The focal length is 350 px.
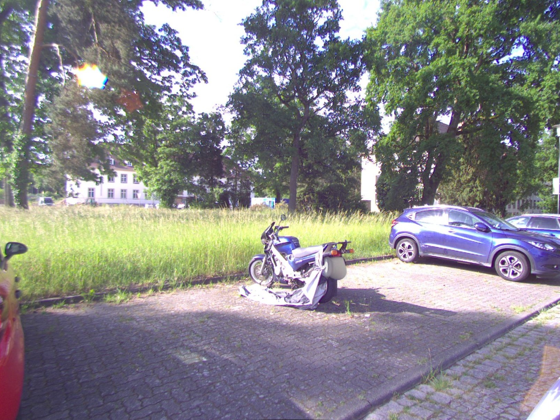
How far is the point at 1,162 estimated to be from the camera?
70.1ft

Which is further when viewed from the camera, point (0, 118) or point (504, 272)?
point (0, 118)

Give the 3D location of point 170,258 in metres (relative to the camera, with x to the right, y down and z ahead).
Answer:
(-2.10, 0.90, 6.79)

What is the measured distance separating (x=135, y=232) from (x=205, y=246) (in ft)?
4.86

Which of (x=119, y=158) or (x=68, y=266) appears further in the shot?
(x=119, y=158)

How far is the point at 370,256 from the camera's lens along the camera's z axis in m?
9.63

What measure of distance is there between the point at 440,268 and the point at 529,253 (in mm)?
1891

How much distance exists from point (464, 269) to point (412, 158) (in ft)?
72.7

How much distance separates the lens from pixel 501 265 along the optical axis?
25.5ft

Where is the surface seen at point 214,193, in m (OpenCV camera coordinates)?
(-8.82, -2.09, 46.88)

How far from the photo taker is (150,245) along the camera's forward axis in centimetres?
762

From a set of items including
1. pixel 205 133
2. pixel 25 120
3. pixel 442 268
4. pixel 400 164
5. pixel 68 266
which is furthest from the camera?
pixel 205 133

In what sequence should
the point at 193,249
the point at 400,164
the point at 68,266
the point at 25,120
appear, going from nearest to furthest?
the point at 68,266, the point at 193,249, the point at 25,120, the point at 400,164

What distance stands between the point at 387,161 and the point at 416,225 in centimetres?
2740

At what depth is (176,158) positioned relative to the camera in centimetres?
5095

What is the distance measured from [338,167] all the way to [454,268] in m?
23.8

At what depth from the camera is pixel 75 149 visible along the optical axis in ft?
60.3

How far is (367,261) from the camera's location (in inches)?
366

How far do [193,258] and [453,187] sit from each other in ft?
151

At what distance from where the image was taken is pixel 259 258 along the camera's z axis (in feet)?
21.0

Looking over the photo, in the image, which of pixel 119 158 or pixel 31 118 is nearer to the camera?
pixel 31 118

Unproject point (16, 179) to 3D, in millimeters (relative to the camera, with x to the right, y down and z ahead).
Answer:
(-14890, -1694, 20186)

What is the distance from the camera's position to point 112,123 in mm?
25863
